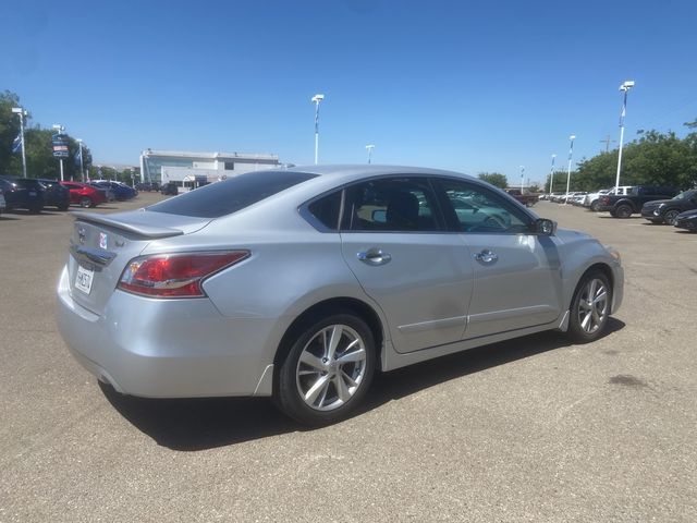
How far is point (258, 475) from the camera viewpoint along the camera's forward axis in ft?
9.29

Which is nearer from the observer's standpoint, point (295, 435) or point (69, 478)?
point (69, 478)

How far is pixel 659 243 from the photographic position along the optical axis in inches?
632

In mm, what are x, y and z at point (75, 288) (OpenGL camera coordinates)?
(-1704, -167, -3457)

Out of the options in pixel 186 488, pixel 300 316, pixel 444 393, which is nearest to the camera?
pixel 186 488

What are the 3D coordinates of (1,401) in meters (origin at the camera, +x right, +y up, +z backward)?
(-2.29, -0.93, -3.66)

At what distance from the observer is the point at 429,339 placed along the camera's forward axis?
385 cm

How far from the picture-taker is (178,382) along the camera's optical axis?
2.91 metres

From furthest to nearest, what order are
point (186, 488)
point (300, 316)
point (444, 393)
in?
point (444, 393), point (300, 316), point (186, 488)

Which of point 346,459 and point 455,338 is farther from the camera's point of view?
point 455,338

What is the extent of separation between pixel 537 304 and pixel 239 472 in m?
2.82

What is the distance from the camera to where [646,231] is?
69.2ft

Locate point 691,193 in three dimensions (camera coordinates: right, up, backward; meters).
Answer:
(15.14, 3.01, -24.47)

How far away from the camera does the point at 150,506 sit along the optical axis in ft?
8.38

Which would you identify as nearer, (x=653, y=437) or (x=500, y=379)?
(x=653, y=437)

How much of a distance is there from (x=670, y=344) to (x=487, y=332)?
2158mm

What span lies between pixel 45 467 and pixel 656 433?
3.45 meters

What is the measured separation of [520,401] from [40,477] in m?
2.90

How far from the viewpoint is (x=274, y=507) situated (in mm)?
2566

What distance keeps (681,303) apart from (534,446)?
506 centimetres

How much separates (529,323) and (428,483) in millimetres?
2170

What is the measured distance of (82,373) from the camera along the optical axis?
4.18 meters

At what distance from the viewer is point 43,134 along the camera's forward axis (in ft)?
259
